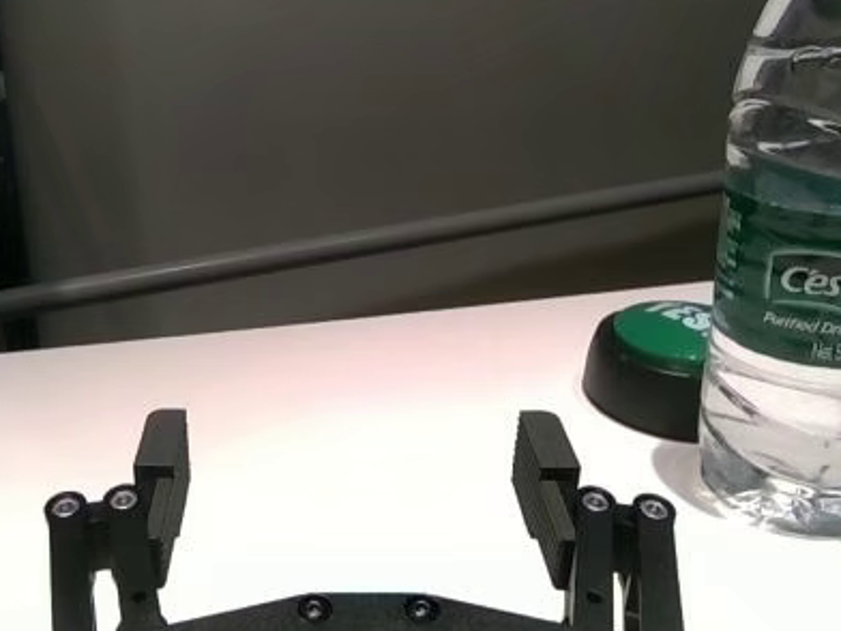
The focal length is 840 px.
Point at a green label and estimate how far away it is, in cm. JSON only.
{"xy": [818, 288], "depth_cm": 26.0}
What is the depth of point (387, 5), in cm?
89.0
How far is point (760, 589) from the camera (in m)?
0.266
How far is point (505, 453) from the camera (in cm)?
35.0
